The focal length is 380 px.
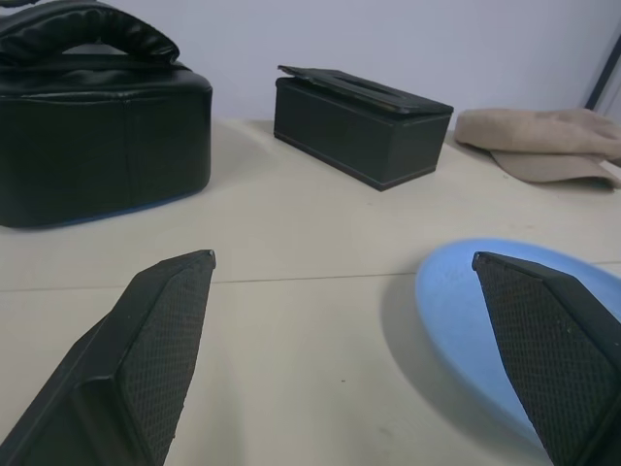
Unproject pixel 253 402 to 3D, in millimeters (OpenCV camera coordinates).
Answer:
(-29, 83, 189)

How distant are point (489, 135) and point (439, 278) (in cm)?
36.4

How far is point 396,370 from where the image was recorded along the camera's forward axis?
21.6cm

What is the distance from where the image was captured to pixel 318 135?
482 mm

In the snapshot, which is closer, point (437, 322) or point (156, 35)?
point (437, 322)

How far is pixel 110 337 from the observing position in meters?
0.061

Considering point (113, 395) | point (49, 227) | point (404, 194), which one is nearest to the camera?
point (113, 395)

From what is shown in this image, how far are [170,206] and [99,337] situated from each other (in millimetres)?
312

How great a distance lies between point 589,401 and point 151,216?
335 mm

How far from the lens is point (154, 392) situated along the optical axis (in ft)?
0.214

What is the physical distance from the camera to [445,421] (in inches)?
7.53

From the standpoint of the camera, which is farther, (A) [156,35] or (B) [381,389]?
(A) [156,35]

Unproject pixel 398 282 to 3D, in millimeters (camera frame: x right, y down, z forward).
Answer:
(64, 37, 286)

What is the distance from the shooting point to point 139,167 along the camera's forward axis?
1.069 ft

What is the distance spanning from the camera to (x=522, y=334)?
80 mm

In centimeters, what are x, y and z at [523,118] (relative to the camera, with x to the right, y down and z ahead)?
(29.6, -16.1, 53.6)

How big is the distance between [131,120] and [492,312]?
303 mm

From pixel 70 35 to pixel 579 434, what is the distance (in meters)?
0.385

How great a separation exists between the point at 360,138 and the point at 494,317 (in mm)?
366

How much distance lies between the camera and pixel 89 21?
0.305 metres

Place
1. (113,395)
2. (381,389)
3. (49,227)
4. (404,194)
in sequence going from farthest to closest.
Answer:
(404,194) > (49,227) > (381,389) > (113,395)

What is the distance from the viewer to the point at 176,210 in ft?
1.147

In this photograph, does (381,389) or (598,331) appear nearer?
(598,331)
